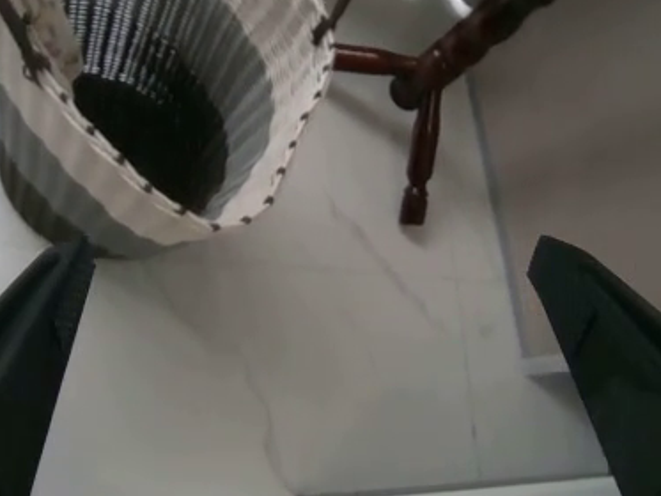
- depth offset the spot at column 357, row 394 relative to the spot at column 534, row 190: -0.9 feet.
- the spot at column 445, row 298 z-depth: 4.1 feet.
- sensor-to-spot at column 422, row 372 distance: 3.8 feet.
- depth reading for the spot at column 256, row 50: 2.6 feet.
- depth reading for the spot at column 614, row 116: 4.0 feet.
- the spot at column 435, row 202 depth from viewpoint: 4.3 feet.
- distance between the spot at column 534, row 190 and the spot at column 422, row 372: 1.6 feet.
